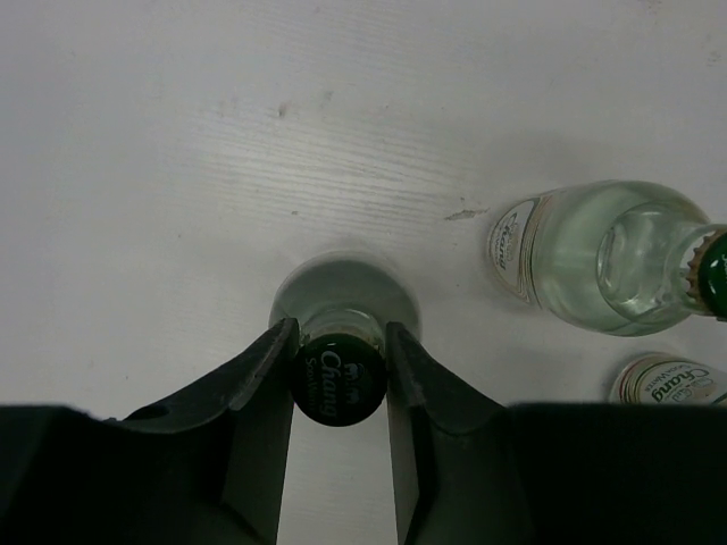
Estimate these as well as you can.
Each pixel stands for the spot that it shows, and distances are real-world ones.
The distance from pixel (251, 301) to pixel (721, 318) is 23.7 cm.
The direct distance between pixel (443, 160) and pixel (409, 420) works out to 23.0 cm.
The depth of pixel (322, 248) is 28.4 cm.
The estimated distance from pixel (679, 109) to pixel (262, 211) is 27.0 cm.
From where the picture was taken, pixel (262, 211) is about 28.1 cm away.
Of pixel (679, 109) and pixel (721, 318), the one farther from the camera is pixel (679, 109).
From the viewpoint of this photo, pixel (443, 160) is 27.9 cm away.
Measured from the camera, pixel (409, 420) is 7.5 cm away.
